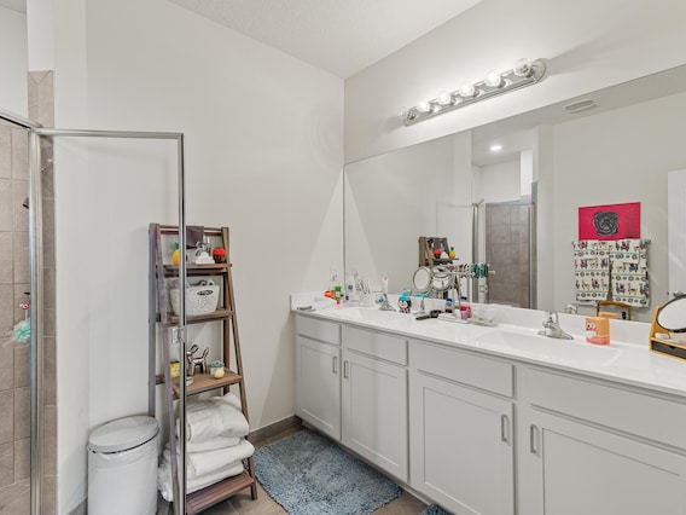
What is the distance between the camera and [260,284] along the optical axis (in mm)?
2312

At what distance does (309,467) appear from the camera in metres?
2.01

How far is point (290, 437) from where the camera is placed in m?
2.35

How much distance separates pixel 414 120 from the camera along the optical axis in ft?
7.68

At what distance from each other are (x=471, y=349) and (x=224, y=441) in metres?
1.31

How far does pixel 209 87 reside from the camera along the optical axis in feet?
6.90

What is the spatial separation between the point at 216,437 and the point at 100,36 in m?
2.10

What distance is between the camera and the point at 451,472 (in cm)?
155

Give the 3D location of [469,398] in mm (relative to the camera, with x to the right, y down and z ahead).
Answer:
(547, 612, 1489)

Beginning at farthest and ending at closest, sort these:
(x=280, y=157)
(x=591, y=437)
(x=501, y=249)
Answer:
(x=280, y=157) > (x=501, y=249) > (x=591, y=437)

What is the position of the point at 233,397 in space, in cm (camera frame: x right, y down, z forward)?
(-64, 81, 198)

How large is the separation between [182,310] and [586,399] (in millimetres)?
1592

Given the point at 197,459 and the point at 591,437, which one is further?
the point at 197,459

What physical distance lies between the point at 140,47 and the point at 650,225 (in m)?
2.64

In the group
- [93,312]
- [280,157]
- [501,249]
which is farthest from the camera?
[280,157]

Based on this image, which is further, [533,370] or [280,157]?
[280,157]

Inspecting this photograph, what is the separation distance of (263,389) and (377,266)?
3.94ft

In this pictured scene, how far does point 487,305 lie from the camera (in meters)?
1.99

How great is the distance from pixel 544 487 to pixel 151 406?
68.4 inches

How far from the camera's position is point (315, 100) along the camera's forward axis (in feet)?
8.69

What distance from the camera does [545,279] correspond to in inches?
69.9

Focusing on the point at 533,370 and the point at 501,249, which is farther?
the point at 501,249

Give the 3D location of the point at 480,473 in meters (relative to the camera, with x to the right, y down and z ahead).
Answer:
(0.58, 0.91, 1.45)
